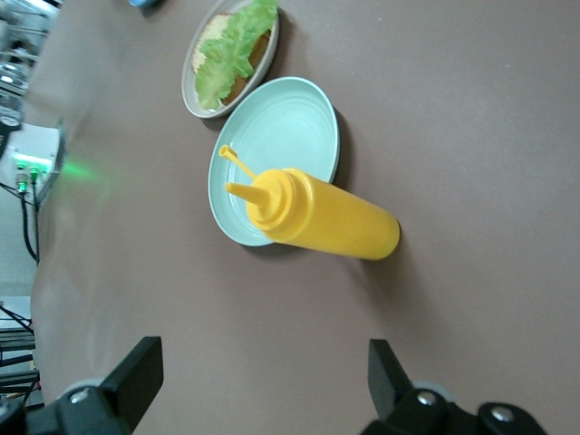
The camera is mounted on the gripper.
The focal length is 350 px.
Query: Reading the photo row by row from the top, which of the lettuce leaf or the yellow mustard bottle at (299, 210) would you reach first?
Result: the lettuce leaf
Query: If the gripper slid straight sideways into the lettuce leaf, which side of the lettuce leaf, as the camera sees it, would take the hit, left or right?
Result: right
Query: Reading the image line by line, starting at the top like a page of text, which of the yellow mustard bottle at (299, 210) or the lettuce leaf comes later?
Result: the yellow mustard bottle
